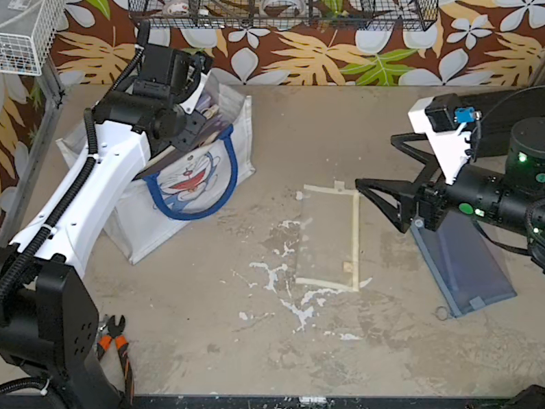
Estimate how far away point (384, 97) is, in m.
1.231
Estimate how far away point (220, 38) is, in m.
1.155
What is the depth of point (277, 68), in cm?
124.1
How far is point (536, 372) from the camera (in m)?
0.835
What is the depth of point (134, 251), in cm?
94.9
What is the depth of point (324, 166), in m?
1.094
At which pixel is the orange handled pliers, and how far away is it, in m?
(114, 326), 0.872 m
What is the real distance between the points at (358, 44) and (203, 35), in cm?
36.1
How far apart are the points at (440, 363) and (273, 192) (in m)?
0.435
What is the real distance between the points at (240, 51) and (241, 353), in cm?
66.3
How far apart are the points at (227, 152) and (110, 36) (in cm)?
46.3
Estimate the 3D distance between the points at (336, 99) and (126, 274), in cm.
63.0
